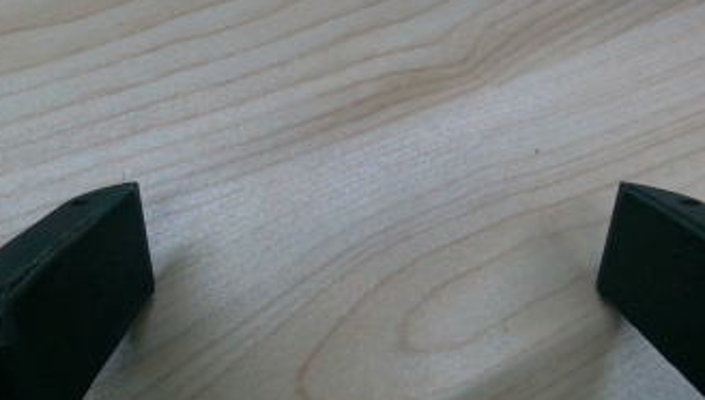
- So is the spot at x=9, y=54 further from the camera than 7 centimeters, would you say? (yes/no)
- Yes
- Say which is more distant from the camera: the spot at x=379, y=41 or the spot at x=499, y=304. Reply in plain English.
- Out of the spot at x=379, y=41 and the spot at x=499, y=304, the one further from the camera is the spot at x=379, y=41.
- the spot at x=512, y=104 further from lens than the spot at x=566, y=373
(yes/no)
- Yes
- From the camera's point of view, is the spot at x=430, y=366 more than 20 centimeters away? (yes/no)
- No
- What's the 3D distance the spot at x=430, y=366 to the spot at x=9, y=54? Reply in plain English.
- The distance separating the spot at x=430, y=366 and the spot at x=9, y=54 is roughly 17.2 centimeters.
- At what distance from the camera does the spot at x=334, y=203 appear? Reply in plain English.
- In camera coordinates, the spot at x=334, y=203 has a depth of 13.9 centimeters.
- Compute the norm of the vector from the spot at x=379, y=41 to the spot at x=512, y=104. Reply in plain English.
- Taking depth into account, the spot at x=379, y=41 and the spot at x=512, y=104 are 5.2 centimeters apart.
